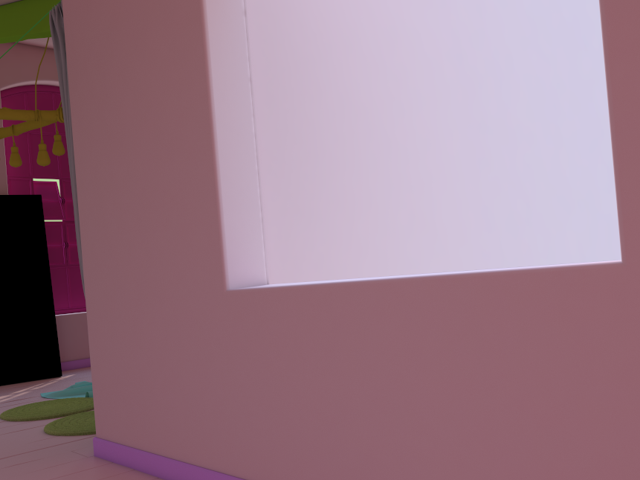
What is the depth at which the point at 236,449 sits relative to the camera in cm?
282

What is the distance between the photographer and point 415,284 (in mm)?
2108

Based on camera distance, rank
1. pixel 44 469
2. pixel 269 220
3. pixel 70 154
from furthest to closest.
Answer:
pixel 70 154, pixel 44 469, pixel 269 220

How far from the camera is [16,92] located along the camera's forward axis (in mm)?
8335

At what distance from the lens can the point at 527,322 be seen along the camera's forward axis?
1.84m

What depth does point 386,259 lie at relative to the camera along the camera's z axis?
12.2 ft

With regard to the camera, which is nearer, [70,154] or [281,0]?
[281,0]

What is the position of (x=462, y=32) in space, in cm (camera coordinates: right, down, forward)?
(95, -138, 448)

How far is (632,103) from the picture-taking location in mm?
1631

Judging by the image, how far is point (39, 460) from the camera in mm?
3809

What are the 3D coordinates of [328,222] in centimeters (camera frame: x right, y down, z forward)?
(4, -9, 343)

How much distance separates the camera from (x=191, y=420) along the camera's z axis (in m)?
3.07

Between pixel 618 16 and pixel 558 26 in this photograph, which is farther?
pixel 558 26

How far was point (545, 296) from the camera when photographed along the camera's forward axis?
1797mm

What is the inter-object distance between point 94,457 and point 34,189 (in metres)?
5.56

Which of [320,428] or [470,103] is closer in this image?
[320,428]

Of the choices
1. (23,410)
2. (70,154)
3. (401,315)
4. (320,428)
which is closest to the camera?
(401,315)

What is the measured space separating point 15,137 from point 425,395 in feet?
25.2

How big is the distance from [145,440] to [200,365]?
2.34 feet

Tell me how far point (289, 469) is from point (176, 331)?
3.05 feet

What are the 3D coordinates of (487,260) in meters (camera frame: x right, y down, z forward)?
(1.12, 0.14, 4.45)

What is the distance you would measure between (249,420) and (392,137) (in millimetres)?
1890

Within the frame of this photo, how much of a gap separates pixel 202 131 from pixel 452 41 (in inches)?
85.1
